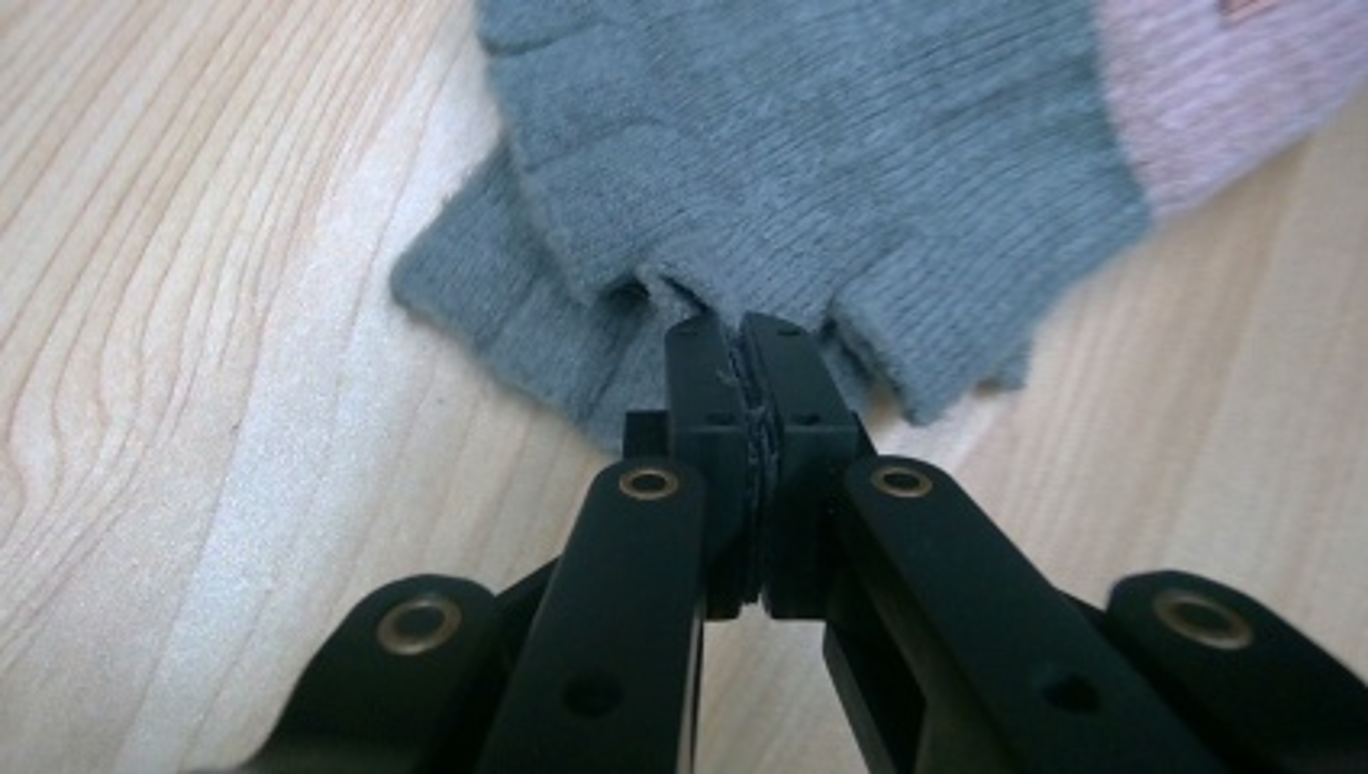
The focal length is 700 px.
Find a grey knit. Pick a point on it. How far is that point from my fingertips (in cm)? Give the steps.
Where the fingertips would meet: at (746, 399), depth ≈ 11.2 cm
Grey knit: at (834, 166), depth ≈ 13.8 cm
Ahead = object depth − fingertip depth = 13.8 − 11.2 = 2.6 cm
Right of the fingertips ≈ 2.0 cm
Down from the fingertips ≈ -4.6 cm
Straight-line distance = √(ahead² + right² + down²) = √(2.6² + 2.0² + (-4.6)²) = 5.6 cm
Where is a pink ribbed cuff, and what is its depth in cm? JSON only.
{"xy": [1227, 75], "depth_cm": 13.9}
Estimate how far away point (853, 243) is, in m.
0.12
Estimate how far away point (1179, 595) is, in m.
0.06
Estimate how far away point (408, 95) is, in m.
0.14
